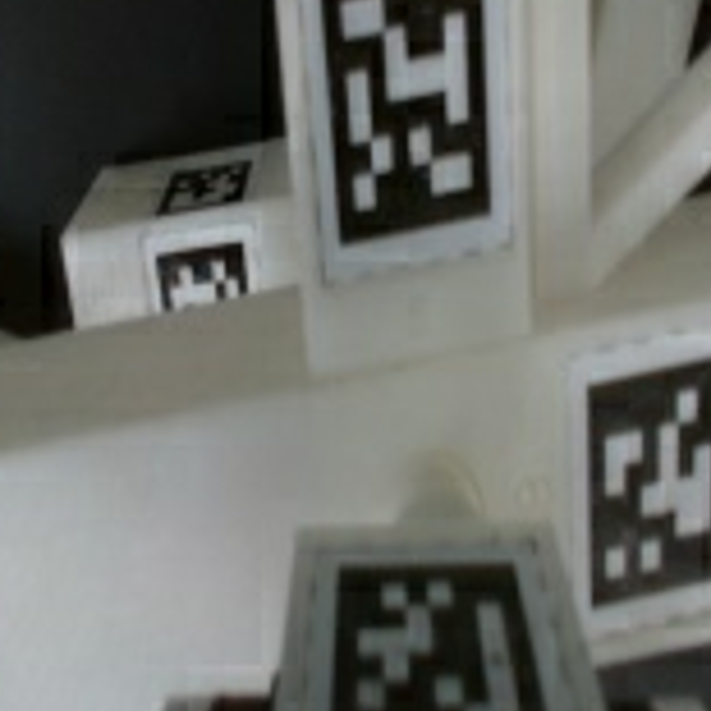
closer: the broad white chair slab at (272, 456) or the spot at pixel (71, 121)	The broad white chair slab at (272, 456)
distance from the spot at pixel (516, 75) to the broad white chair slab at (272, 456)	3.9 cm
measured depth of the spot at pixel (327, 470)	9.0 cm
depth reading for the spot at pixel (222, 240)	15.1 cm
